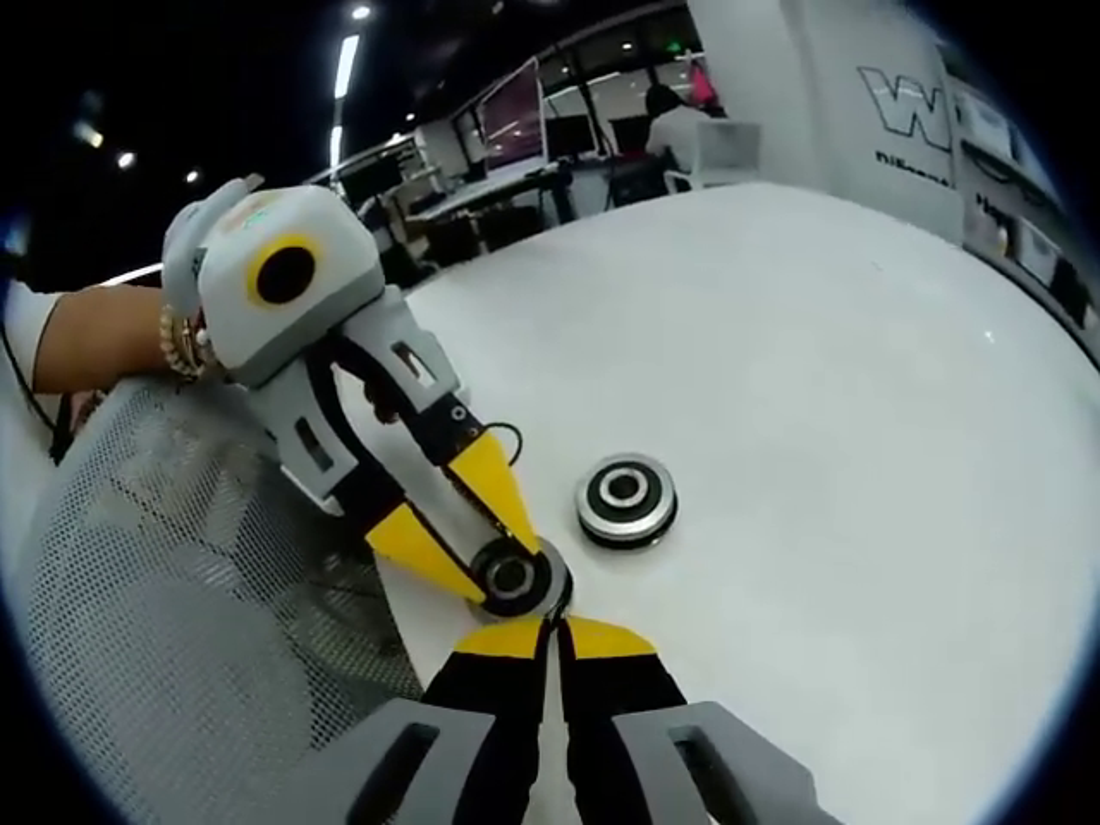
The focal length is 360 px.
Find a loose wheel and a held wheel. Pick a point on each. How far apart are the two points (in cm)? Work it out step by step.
Loose wheel: at (624, 497), depth ~ 14.6 cm
Held wheel: at (518, 576), depth ~ 13.1 cm
Gap across the image ~ 5.1 cm
Depth gap = 14.6 - 13.1 = 1.5 cm
Straight-line distance = sqrt(gap across the image**2 + depth gap**2) = sqrt(5.1**2 + 1.5**2) = 5.3 cm
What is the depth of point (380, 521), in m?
0.118
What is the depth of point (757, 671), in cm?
9.8
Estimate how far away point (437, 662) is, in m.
0.129
